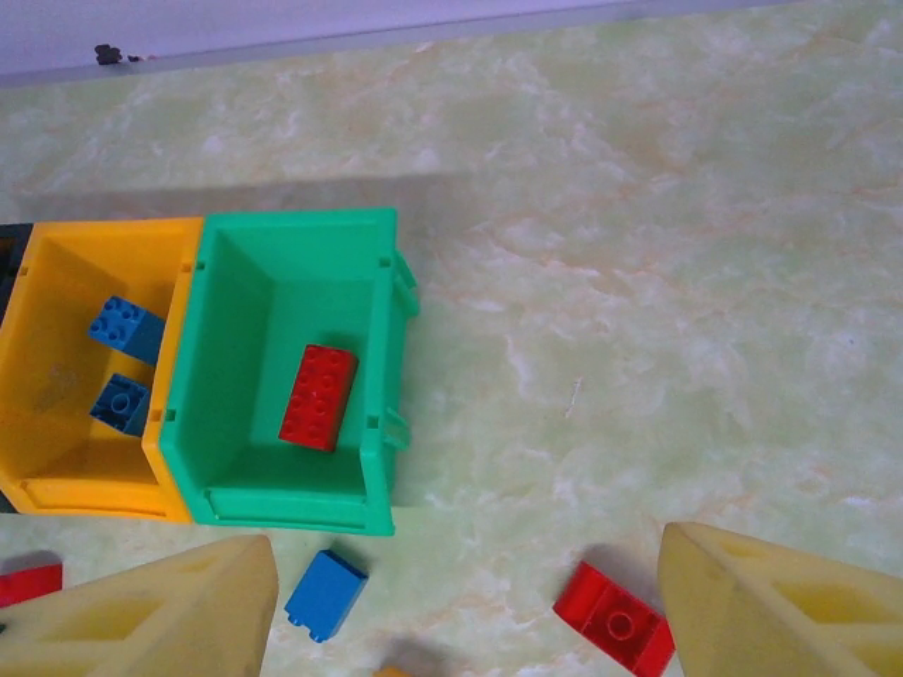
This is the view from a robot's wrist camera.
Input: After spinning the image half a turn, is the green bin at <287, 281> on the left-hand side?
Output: no
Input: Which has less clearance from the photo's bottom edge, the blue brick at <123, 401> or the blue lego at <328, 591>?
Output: the blue lego
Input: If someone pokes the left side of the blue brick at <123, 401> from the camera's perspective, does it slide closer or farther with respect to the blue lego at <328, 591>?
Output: closer
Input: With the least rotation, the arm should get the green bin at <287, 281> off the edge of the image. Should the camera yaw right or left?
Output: right
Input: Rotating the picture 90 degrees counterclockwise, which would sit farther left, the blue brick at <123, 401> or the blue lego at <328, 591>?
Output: the blue brick
